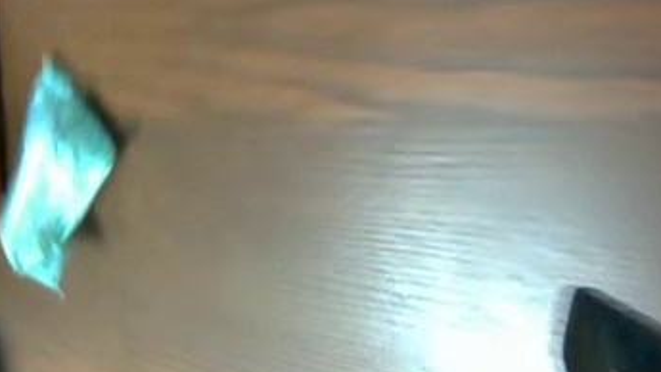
Q: Estimate the green packet's real width, not how big it looks in the image. Answer in centimetres.
A: 5.0 cm
Q: Quick question, how long is the green packet (centimetres)?
A: 11.5 cm
Q: What is the depth value of the green packet (centimetres)?
A: 34.5 cm
